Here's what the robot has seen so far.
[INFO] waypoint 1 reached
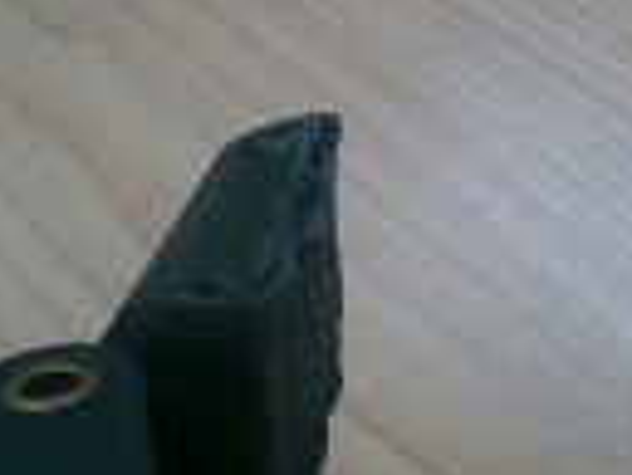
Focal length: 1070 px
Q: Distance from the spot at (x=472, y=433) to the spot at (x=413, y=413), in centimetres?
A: About 1.0 cm.
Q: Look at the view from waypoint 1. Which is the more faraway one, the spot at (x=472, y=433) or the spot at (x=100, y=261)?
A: The more distant is the spot at (x=100, y=261).
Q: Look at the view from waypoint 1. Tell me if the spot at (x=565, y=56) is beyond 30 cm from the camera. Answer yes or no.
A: No
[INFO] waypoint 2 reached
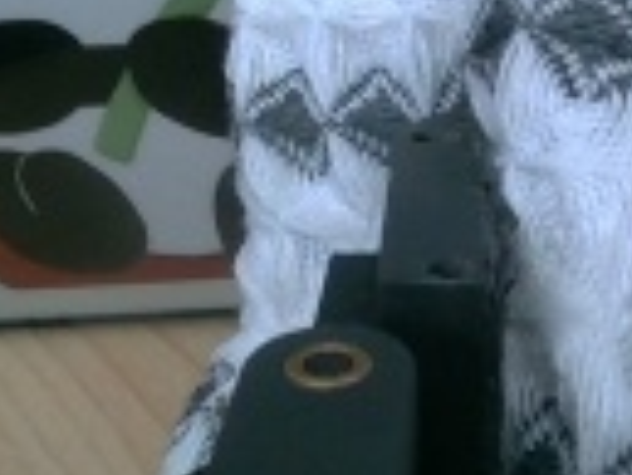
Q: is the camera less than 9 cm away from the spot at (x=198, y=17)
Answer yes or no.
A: No
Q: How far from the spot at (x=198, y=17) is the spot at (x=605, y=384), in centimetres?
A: Best guess: 13.9 cm.
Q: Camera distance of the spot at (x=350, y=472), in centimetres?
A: Somewhere near 6.3 cm.
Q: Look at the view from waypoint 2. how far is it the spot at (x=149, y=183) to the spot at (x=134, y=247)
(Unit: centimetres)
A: About 2.3 cm.
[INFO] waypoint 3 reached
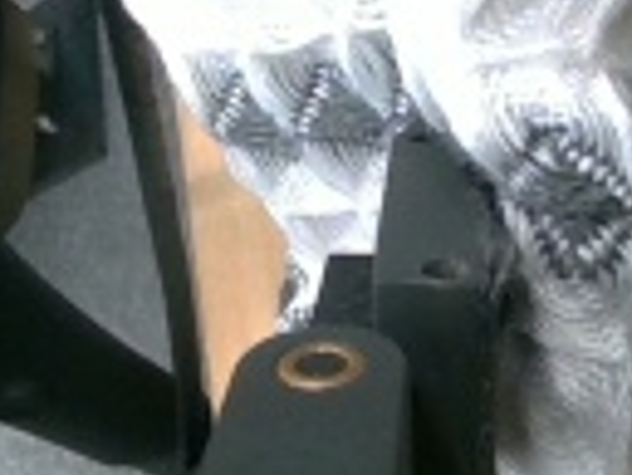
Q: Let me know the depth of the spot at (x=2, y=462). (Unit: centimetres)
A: 127.7 cm.
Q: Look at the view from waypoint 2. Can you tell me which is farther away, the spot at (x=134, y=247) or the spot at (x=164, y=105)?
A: That's the spot at (x=134, y=247).
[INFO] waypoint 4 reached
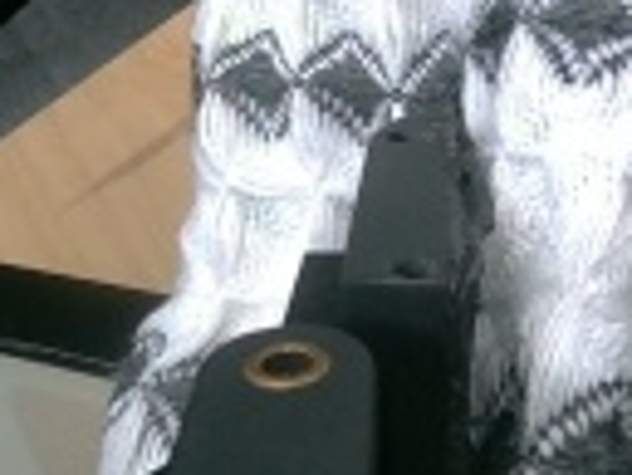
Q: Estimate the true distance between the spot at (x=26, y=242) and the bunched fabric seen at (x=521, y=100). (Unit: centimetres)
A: approx 49.2 cm
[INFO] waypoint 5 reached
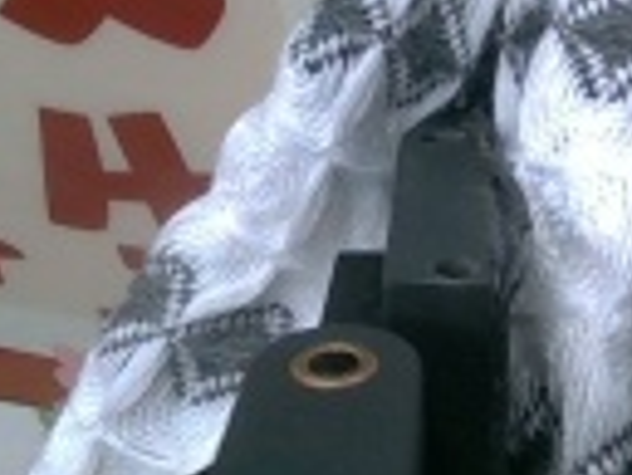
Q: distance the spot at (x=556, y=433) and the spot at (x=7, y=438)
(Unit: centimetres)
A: 15.6 cm
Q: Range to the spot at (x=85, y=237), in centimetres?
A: Maybe 16.4 cm.
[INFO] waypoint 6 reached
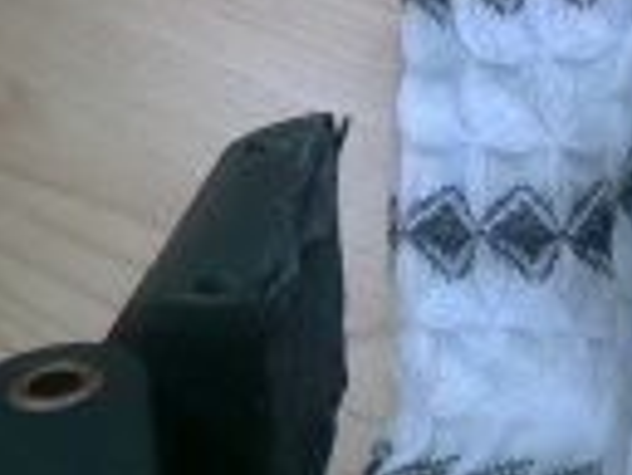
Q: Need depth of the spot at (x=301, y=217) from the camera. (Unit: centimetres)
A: It's roughly 8.6 cm from the lens.
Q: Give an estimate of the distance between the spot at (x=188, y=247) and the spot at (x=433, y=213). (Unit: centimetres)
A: Best guess: 4.7 cm.
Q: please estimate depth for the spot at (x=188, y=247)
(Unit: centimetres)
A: Depth: 8.2 cm.
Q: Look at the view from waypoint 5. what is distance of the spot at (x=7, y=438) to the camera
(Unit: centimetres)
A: It's 21.7 cm away.
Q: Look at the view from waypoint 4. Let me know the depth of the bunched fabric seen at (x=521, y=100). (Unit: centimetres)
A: Estimated at 8.7 cm.
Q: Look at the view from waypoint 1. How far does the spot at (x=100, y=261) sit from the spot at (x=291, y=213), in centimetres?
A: That's roughly 11.2 cm.
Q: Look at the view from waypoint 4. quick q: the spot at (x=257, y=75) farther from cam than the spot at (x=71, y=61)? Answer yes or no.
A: No
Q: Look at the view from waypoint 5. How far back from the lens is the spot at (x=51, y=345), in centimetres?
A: It's about 18.7 cm away.
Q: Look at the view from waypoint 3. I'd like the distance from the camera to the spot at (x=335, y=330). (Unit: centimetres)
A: I'd estimate 7.5 cm.
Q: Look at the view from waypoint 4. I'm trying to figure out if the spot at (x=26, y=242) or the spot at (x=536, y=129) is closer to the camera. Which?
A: That would be the spot at (x=536, y=129).
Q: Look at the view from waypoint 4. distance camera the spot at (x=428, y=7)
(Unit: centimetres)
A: About 9.7 cm.
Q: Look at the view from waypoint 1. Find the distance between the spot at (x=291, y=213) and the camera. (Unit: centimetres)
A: The depth is 8.2 cm.
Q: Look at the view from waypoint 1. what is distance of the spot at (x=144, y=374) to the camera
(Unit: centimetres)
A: About 7.2 cm.
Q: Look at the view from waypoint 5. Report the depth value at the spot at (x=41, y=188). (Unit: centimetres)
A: 16.0 cm from the camera.
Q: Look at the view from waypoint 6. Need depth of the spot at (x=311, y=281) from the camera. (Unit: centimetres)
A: Depth: 8.6 cm.
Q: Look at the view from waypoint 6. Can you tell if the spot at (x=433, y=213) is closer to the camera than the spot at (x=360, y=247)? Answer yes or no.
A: Yes
